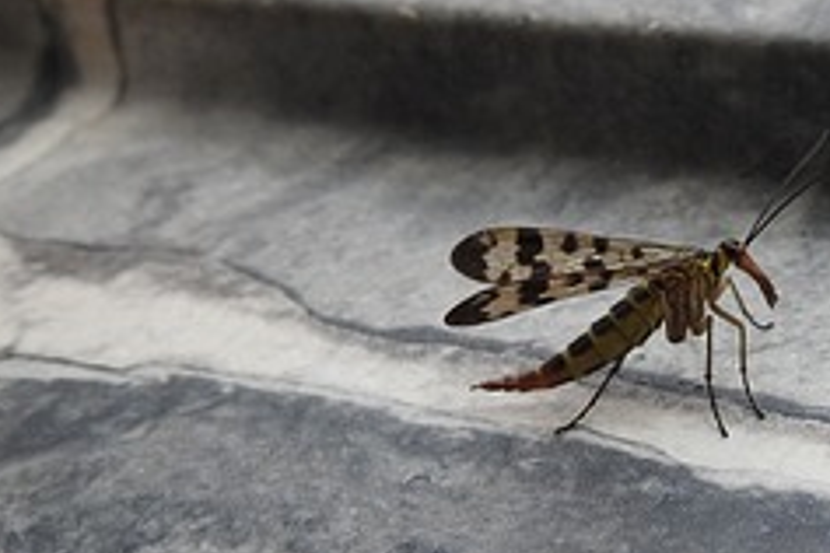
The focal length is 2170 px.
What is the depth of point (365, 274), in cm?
11.6
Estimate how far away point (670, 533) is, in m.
0.096
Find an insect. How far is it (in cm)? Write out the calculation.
Position in the image: (642, 306)
Edge pixels: (446, 316), (768, 278)
Span in pixels = √((768 - 446)² + (316 - 278)²) = 324 px
Real span ≈ 1.6 cm
Depth = focal length × real span / span in pixels = 2170 × 1.6 / 324 = 10.7 cm
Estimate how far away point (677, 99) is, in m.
0.119
